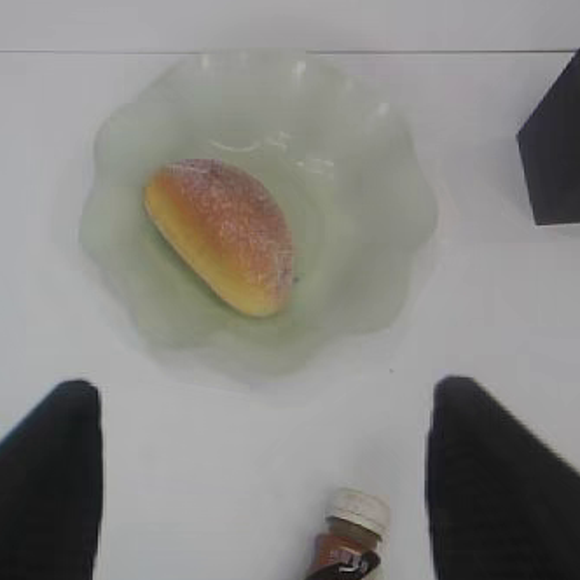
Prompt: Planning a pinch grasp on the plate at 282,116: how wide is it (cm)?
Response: Approximately 20.9 cm.

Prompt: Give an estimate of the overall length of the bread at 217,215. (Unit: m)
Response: close to 0.110 m

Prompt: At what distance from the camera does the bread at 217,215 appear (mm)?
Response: 510 mm or so.

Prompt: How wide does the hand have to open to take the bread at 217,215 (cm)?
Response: roughly 6.6 cm

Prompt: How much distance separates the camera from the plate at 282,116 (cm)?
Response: The camera is 58.9 cm from the plate at 282,116.

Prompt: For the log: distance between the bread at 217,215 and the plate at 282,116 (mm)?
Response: Roughly 112 mm.

